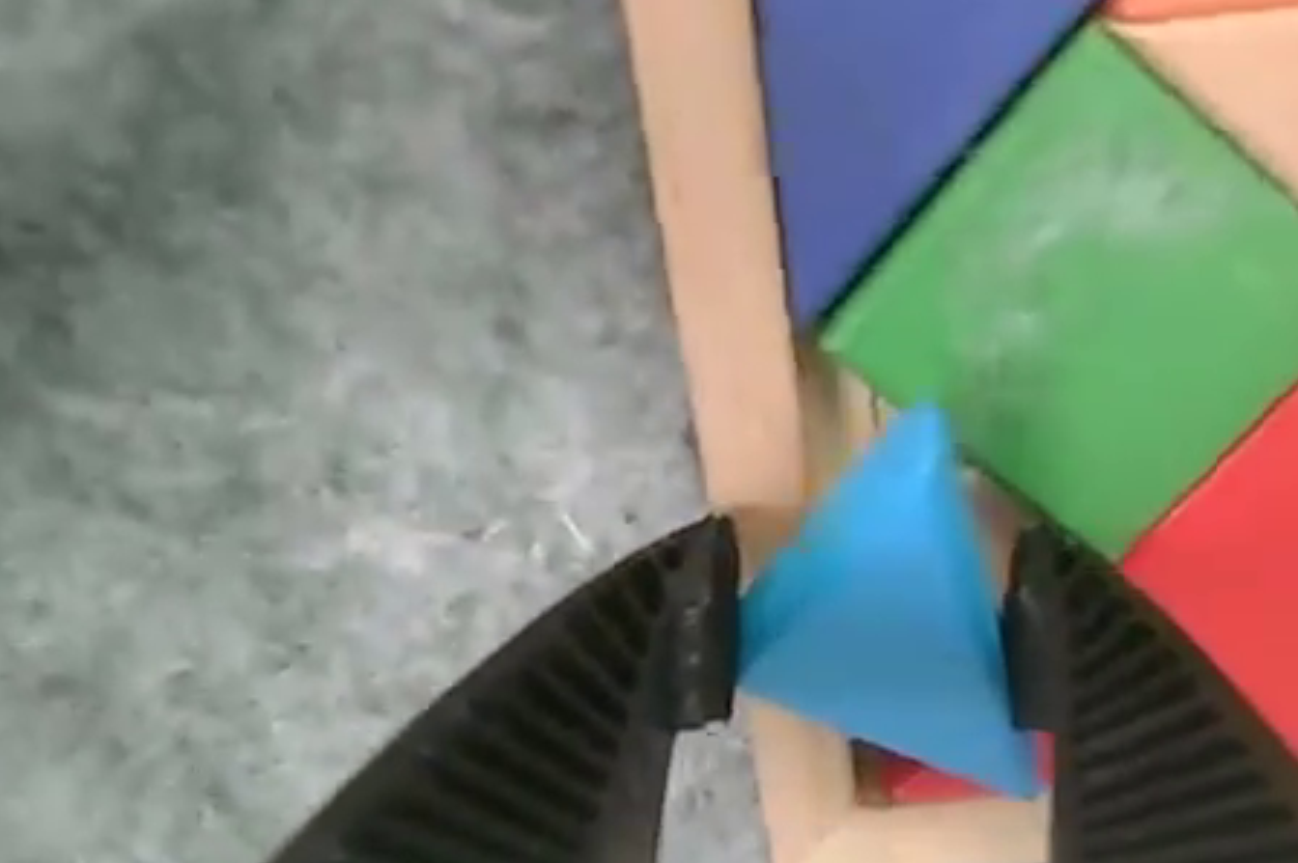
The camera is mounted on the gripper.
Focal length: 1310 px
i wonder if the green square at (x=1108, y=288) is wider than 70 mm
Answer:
no
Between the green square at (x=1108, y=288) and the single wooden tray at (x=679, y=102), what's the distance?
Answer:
41 mm
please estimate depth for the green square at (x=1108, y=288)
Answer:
118 mm
